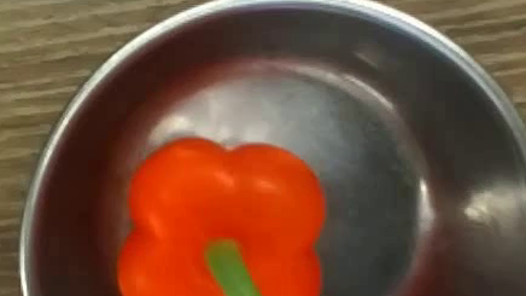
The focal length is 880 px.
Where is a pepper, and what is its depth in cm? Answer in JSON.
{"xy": [227, 205], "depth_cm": 22.1}
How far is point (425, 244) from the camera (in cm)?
23.3
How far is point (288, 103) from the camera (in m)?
0.23
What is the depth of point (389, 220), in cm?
23.6
